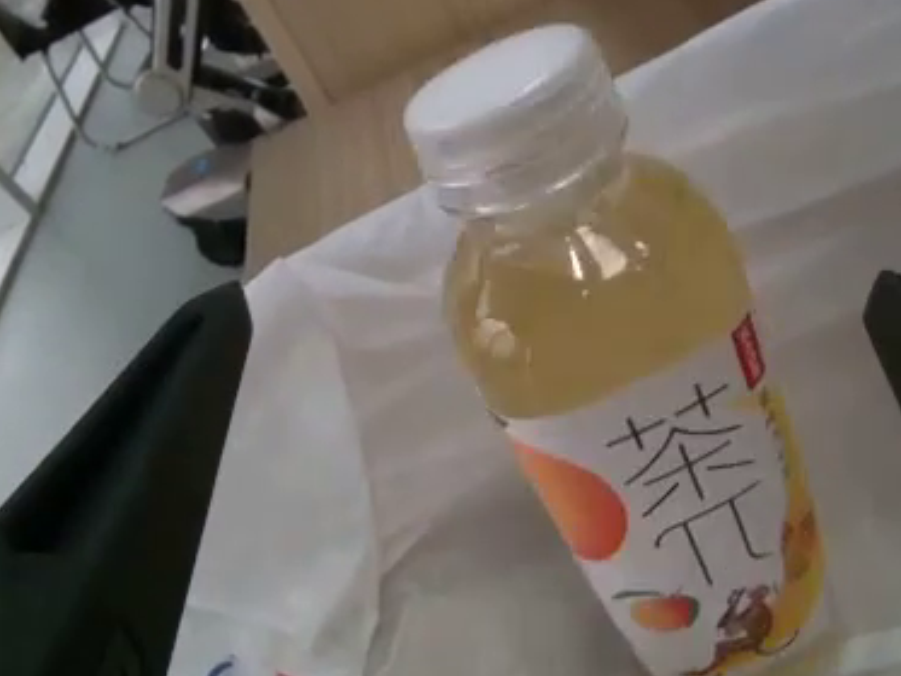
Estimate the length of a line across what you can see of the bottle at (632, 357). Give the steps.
True size: about 5.4 cm
Opposite edges: (505, 428), (750, 293)
Size in the image = sqrt((750 - 505)^2 + (428 - 293)^2) = 280 px
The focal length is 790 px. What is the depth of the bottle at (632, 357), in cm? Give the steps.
Depth = focal length * true size / size in the image = 790 * 5.4 / 280 = 15.2 cm
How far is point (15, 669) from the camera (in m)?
0.065
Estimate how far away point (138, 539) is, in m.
0.084
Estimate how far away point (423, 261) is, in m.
0.248
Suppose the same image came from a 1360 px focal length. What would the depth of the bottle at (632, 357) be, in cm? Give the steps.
Depth = focal length * true size / size in the image = 1360 * 5.4 / 280 = 26.2 cm
